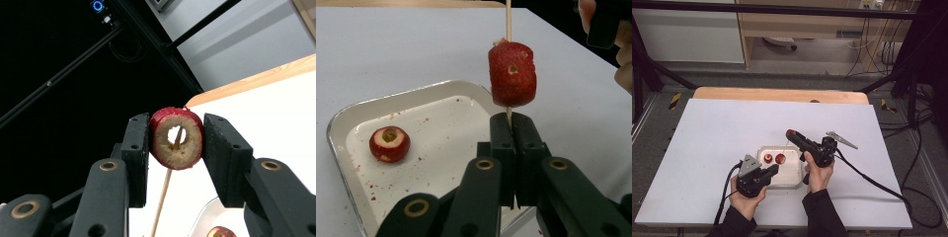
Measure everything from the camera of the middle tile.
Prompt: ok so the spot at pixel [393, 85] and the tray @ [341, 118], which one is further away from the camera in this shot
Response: The spot at pixel [393, 85].

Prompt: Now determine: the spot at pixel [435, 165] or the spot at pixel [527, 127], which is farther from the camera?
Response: The spot at pixel [435, 165] is the more distant one.

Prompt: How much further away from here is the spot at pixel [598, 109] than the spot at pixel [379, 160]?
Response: 126 mm.

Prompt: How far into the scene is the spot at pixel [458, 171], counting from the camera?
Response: Its depth is about 180 mm.

